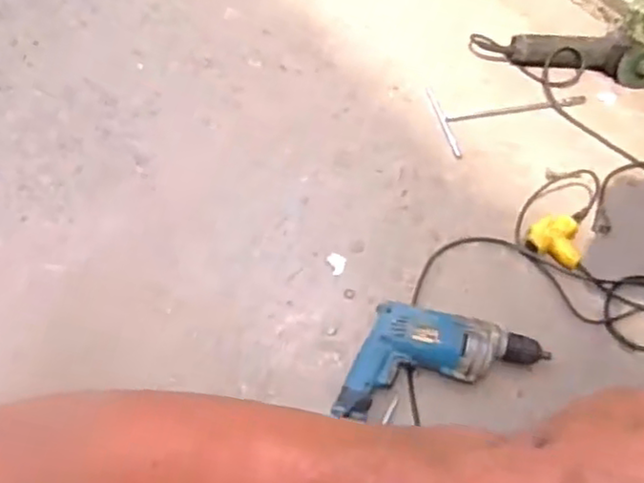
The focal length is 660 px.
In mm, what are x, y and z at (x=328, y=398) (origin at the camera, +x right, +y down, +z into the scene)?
(10, 217, 910)

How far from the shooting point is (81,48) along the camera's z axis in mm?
1325

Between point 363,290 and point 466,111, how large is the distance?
1.495 feet

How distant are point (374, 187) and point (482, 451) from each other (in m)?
0.879

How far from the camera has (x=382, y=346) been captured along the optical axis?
0.903m

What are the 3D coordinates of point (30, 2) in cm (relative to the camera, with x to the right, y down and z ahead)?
(-62.6, -51.4, 141.9)

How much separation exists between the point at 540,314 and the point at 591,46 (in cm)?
60.5

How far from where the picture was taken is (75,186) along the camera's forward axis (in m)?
1.133

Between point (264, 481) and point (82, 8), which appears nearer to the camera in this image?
point (264, 481)

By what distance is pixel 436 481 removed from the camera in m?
0.259

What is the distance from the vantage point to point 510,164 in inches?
45.70

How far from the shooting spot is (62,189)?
1131 millimetres

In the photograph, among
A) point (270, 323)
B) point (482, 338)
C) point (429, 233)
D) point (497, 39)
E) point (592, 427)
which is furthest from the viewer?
point (497, 39)

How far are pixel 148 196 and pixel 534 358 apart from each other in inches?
26.29

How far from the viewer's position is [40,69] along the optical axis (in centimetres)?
130.7

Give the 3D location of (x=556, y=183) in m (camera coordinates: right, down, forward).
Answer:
(0.418, -0.102, 1.155)

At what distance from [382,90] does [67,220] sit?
62.7cm

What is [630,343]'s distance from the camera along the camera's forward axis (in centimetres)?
97.9

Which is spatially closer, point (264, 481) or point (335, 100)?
point (264, 481)

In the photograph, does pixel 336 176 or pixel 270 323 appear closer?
pixel 270 323

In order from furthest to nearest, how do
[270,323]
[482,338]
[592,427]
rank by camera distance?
[270,323] → [482,338] → [592,427]

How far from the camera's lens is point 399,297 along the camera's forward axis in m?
0.999

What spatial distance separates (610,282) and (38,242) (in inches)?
35.76
